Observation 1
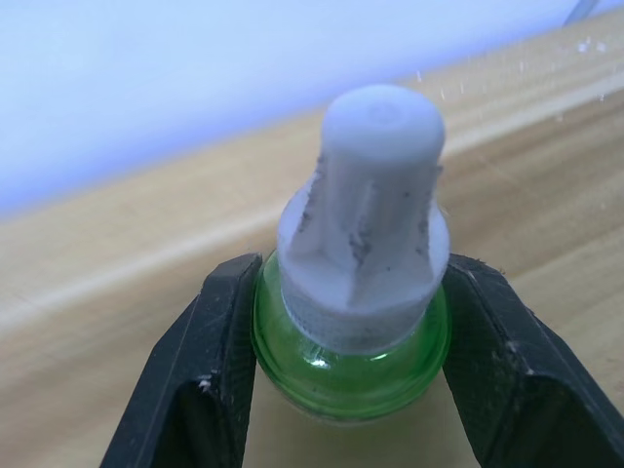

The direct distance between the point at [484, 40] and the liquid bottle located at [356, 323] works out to 211 mm.
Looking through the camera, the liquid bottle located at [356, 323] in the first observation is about 59 mm away.
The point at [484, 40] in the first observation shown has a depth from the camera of 210 mm.
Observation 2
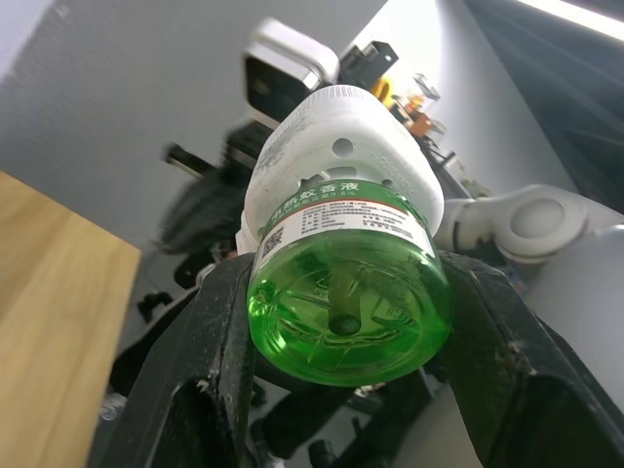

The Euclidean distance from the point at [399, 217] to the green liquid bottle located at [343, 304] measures 21 mm.
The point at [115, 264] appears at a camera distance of 507 mm.
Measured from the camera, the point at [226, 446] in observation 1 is 63 mm away.
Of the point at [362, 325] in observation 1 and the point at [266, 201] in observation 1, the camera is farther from the point at [266, 201] in observation 1.
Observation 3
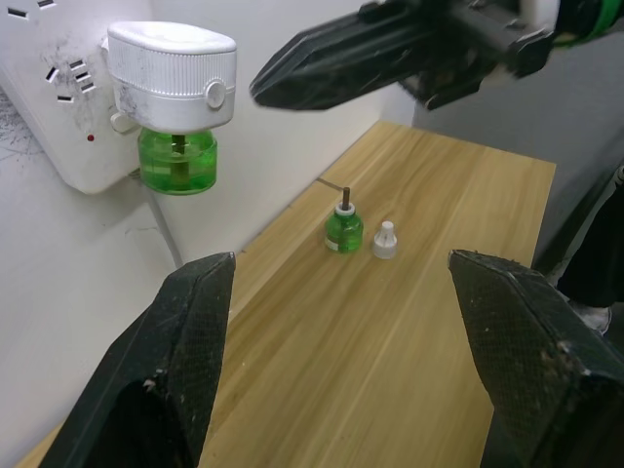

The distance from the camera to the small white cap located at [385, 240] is 420 mm.
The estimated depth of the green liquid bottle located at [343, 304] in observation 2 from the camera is 78 mm.
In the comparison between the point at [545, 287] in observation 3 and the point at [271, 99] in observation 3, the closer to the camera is the point at [545, 287] in observation 3.
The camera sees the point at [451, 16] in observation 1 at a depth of 191 mm.
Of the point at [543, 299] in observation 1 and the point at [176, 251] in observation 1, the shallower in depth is the point at [543, 299] in observation 1.
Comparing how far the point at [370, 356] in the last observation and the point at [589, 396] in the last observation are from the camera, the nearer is the point at [589, 396] in the last observation.
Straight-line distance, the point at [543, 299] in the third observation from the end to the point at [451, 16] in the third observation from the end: 146 mm.
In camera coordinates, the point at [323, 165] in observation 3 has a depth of 553 mm.
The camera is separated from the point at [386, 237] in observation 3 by 419 mm.
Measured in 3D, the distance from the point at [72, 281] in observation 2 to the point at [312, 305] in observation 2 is 441 mm.
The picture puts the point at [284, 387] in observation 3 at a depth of 321 mm.
